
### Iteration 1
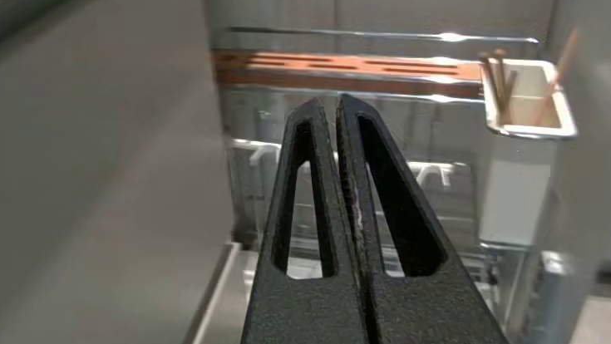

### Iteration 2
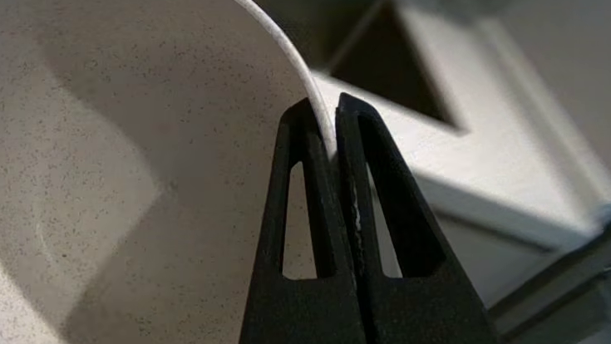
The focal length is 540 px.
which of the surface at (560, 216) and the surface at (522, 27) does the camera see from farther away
The surface at (522, 27) is further away.
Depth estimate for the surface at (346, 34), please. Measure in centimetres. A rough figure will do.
104 centimeters from the camera.
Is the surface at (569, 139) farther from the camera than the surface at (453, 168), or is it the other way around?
The surface at (569, 139), I'd say.
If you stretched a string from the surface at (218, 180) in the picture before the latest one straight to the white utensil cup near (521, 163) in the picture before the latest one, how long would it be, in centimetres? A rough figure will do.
That's roughly 31 centimeters.
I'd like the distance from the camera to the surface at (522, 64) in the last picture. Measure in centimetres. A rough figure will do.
I'd estimate 86 centimeters.
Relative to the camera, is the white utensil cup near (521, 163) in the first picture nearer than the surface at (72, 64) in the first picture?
No
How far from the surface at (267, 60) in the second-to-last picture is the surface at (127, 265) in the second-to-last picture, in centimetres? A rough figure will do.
roughly 37 centimeters
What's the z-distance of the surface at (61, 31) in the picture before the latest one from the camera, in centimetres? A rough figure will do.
It's roughly 28 centimeters from the lens.
